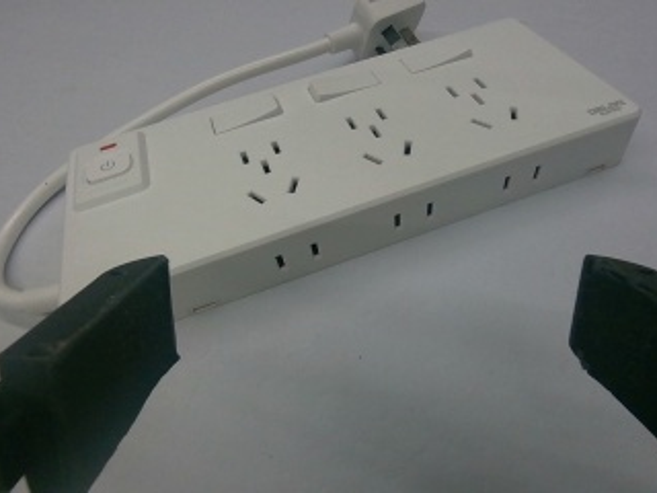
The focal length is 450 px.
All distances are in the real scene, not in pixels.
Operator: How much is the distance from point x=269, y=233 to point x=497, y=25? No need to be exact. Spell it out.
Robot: One hundred fifty-two millimetres
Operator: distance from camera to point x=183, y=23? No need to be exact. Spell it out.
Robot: Three hundred ten millimetres
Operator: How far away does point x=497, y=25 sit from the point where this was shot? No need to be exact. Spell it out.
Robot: Two hundred seven millimetres
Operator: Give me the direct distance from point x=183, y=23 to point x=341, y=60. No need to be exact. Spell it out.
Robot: One hundred thirty-two millimetres
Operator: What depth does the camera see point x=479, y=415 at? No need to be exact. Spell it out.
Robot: One hundred twenty-five millimetres
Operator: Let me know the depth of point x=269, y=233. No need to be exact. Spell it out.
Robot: One hundred forty-seven millimetres
